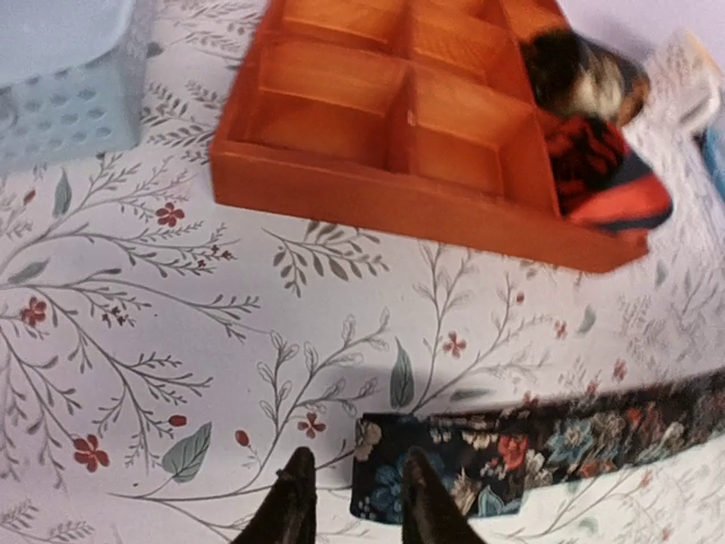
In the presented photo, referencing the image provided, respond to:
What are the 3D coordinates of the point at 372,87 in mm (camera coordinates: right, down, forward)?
(8, -108, 216)

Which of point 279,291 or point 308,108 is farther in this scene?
point 308,108

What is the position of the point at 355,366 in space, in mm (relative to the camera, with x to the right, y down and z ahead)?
(-2, 49, 186)

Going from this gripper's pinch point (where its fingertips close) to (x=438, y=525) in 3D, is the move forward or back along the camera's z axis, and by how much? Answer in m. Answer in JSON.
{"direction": "back", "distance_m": 0.038}

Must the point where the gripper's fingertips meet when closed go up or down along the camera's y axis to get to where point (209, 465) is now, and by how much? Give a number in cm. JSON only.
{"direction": "down", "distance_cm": 3.9}

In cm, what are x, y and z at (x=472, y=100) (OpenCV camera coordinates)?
(7.1, -10.3, 21.8)

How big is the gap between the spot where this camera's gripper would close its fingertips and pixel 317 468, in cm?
8.5

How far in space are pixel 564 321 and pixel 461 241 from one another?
0.305 ft

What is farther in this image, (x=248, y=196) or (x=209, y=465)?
(x=248, y=196)

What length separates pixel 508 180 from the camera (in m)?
0.24

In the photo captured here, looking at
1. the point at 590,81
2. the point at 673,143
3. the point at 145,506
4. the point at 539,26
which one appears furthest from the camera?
the point at 673,143

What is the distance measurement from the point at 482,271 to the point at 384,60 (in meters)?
0.14

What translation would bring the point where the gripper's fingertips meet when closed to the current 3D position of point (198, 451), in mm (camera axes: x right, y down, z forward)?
(-73, 32, 59)

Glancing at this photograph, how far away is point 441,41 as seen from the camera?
0.856 ft

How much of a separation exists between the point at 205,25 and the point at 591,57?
0.27 m

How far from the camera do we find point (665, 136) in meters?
0.38

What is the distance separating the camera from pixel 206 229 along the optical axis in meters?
0.19

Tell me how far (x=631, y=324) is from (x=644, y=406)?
0.07 m

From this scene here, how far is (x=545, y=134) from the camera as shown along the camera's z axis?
231 millimetres

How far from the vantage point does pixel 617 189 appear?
17.2 cm

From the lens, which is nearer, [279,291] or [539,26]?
[279,291]

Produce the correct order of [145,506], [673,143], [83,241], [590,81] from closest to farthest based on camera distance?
[145,506]
[83,241]
[590,81]
[673,143]

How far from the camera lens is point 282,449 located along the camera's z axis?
163 mm

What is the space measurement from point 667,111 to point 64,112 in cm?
57.5

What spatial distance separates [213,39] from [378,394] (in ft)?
0.84

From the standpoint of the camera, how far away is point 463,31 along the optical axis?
0.822 feet

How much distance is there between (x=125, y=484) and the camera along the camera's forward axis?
0.449ft
